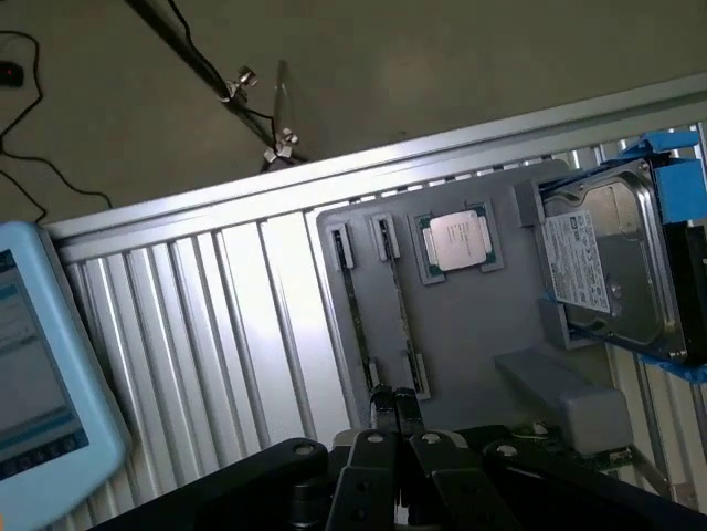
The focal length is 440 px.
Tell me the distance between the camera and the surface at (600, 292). 256 millimetres
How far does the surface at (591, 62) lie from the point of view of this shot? 1171 millimetres
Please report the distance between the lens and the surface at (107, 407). 331 millimetres
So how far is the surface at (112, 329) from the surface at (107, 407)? 67 millimetres
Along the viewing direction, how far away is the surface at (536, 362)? 303 millimetres
